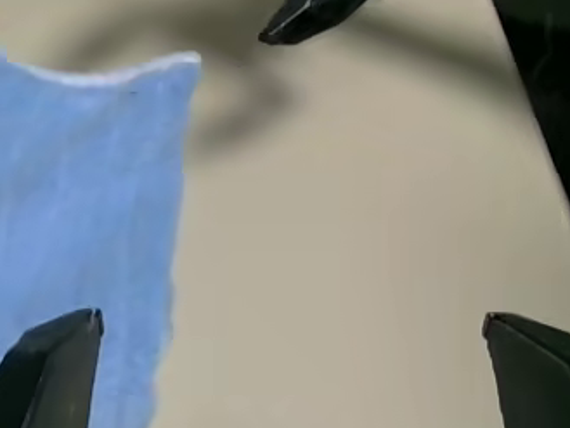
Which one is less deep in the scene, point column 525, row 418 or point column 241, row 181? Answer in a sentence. The closer one is point column 525, row 418.
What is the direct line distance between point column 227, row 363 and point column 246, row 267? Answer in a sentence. They're about 43 mm apart.
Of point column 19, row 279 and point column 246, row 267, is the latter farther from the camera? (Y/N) Y
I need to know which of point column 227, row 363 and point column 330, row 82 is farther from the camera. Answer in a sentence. The farther one is point column 330, row 82.
